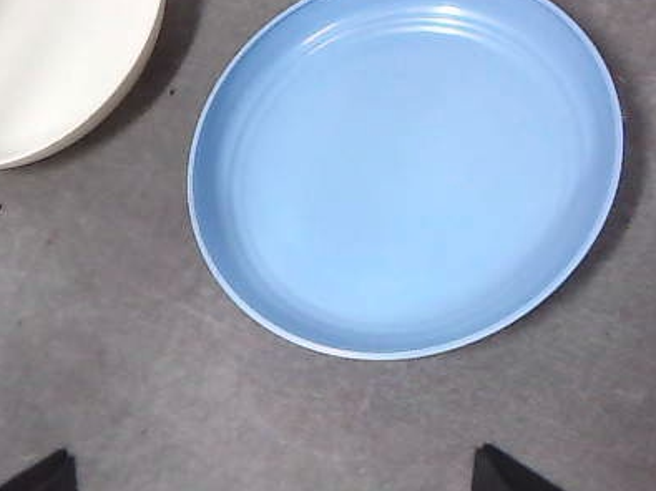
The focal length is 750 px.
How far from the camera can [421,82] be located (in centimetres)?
38.9

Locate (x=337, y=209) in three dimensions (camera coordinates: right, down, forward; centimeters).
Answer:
(0.5, -1.8, 37.5)

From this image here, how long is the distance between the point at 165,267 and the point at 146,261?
0.039ft

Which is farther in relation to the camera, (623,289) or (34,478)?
(623,289)

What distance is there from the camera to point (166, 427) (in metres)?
0.360

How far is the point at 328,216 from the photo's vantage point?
374 millimetres

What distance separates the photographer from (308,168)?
385mm

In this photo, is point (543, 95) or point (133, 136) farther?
point (133, 136)

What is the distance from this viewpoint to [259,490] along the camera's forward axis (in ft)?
1.113

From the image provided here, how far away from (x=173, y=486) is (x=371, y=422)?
0.100m

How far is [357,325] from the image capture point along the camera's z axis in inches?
13.65

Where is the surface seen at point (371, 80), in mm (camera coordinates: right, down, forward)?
(22, -85, 394)

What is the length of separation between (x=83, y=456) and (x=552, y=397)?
8.88 inches

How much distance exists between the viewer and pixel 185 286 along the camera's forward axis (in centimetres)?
38.5

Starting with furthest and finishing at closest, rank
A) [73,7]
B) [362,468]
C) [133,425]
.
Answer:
[73,7] → [133,425] → [362,468]

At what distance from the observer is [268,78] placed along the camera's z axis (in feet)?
1.313

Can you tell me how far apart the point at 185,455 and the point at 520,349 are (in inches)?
6.47

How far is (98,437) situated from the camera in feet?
1.202

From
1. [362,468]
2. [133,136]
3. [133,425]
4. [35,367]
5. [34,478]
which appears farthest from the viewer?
[133,136]

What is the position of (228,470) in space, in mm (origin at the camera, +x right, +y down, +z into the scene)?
(-47, 106, 346)

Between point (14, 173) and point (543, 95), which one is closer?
point (543, 95)

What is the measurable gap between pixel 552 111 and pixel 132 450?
0.259 m

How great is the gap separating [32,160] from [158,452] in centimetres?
18.1
